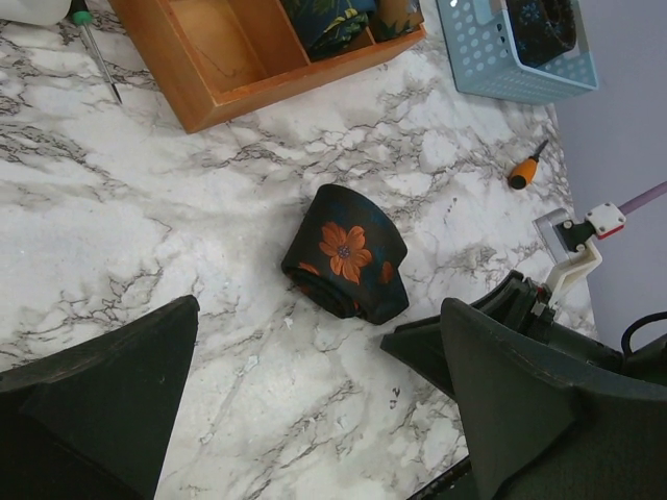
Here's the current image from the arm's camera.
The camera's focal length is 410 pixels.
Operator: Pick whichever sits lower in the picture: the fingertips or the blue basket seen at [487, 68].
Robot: The fingertips.
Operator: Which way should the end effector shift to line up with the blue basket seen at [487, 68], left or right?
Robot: Right.
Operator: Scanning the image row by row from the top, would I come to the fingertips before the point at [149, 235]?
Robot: No.
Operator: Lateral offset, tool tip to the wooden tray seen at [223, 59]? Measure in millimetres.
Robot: Left by 77 millimetres.
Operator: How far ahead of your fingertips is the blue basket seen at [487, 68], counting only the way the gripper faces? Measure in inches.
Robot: 15.5 inches.
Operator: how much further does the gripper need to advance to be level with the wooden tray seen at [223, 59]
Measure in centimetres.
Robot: 22.2 centimetres.
